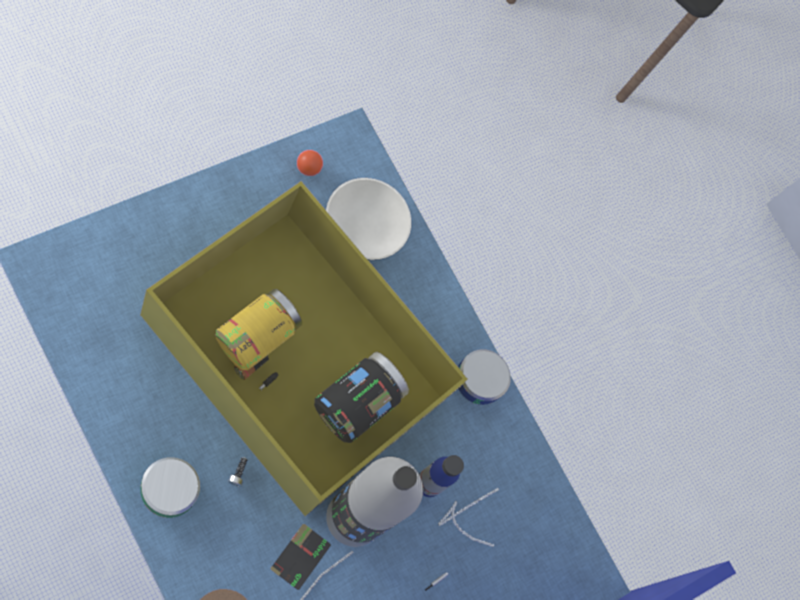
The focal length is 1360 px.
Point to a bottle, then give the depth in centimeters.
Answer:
(374, 502), 183.8 centimeters

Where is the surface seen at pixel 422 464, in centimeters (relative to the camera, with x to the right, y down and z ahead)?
(3.5, 25.8, 213.3)

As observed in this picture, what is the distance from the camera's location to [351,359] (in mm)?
2156

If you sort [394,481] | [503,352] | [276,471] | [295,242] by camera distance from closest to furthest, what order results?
[394,481] → [276,471] → [295,242] → [503,352]

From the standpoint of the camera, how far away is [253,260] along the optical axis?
2.168m

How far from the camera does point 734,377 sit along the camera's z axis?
3.316 meters

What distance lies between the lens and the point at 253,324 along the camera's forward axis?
1997 millimetres

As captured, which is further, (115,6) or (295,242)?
(115,6)

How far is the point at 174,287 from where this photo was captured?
2.074 meters

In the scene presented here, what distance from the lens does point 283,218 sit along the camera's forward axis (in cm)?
220.4

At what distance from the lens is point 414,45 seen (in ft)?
11.122

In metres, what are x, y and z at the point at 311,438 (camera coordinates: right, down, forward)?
(-0.136, 0.214, 2.098)

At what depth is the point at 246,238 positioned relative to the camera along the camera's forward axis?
214.3cm

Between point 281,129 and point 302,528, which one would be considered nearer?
point 302,528

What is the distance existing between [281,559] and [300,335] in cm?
35.2

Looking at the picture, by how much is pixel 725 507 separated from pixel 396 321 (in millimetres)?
1393

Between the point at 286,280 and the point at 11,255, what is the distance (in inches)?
16.70

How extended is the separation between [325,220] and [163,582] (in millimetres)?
595
